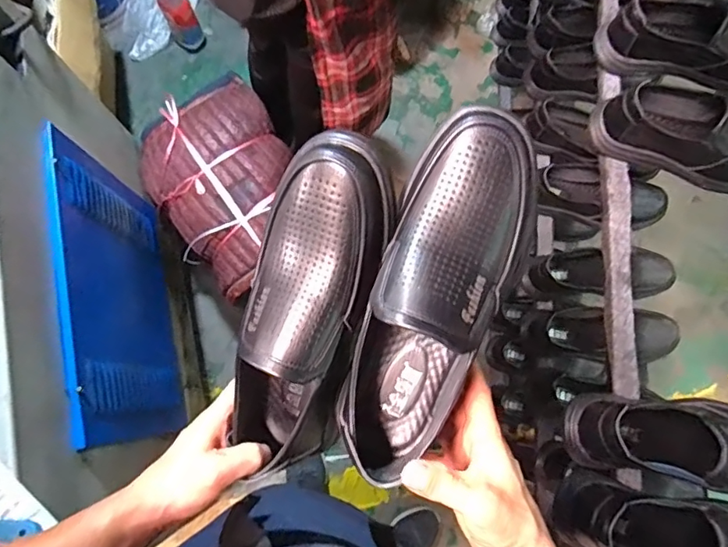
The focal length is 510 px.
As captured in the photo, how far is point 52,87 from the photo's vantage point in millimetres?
843

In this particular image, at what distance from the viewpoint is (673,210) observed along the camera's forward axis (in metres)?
1.460

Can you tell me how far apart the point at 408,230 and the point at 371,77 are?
623 millimetres

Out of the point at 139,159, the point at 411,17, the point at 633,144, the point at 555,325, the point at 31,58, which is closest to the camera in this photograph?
the point at 633,144

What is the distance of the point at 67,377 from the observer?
2.190 feet

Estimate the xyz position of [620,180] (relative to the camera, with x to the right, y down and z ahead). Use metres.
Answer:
(0.361, -0.130, 0.717)

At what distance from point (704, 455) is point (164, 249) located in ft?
3.845

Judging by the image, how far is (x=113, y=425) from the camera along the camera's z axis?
2.443 ft

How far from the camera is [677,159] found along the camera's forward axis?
0.679 m

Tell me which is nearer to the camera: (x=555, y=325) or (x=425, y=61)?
(x=555, y=325)

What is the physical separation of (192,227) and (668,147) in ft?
2.865

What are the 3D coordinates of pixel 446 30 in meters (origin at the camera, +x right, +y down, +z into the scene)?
(0.266, -0.779, 1.641)

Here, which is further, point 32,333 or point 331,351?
point 32,333

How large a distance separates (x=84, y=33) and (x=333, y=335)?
1343 millimetres

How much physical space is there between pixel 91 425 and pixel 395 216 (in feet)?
1.874

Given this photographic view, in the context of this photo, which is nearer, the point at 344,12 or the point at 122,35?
the point at 344,12

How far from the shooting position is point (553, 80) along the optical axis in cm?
103.0

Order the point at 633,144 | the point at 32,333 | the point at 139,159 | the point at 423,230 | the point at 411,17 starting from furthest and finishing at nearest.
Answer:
the point at 411,17, the point at 139,159, the point at 633,144, the point at 32,333, the point at 423,230

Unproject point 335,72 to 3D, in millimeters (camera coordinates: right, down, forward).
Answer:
(-46, -326, 834)

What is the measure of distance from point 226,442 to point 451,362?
190 mm

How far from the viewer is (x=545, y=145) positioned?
1.020 metres

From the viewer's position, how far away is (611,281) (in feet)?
2.233

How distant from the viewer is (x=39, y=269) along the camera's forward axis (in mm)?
657
